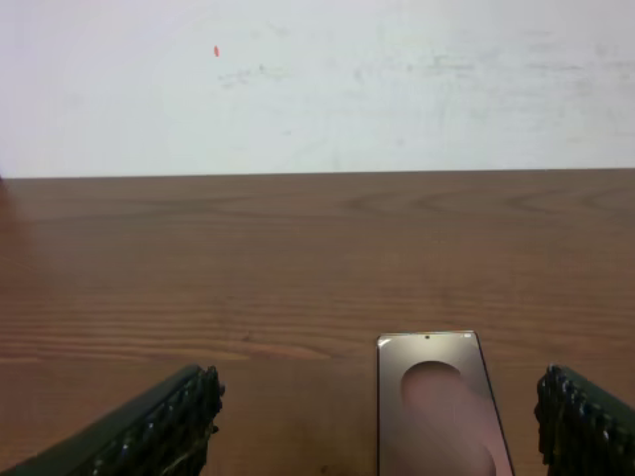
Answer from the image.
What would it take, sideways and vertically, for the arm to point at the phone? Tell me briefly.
Shift 4.0 cm to the right and 16.0 cm down.
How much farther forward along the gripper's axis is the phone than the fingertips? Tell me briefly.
11.7 cm from the fingertips.
